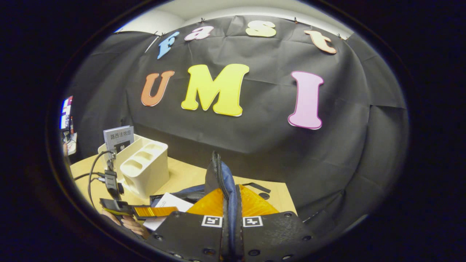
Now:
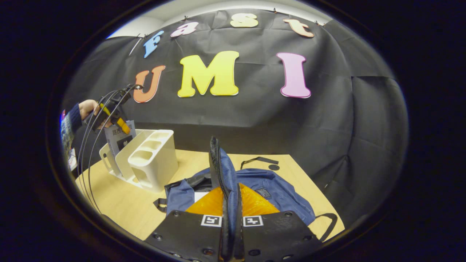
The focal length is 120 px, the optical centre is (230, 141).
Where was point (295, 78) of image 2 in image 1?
[307, 105]
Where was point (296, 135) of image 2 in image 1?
[296, 166]
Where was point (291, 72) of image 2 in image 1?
[304, 97]
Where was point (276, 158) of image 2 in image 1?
[270, 187]
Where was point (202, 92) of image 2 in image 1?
[205, 108]
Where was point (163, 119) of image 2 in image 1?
[164, 128]
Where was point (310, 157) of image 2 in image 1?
[306, 189]
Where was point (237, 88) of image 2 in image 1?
[241, 109]
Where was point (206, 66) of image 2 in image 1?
[213, 79]
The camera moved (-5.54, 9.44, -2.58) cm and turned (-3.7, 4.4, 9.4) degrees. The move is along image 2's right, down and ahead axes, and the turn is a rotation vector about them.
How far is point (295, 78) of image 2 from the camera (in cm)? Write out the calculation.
In image 1: (307, 105)
Lens distortion: too large to triangulate
Depth by eye ≈ 44.2 cm
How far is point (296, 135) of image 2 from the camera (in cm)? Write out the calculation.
In image 1: (296, 166)
Lens distortion: too large to triangulate
Depth by eye ≈ 58.2 cm
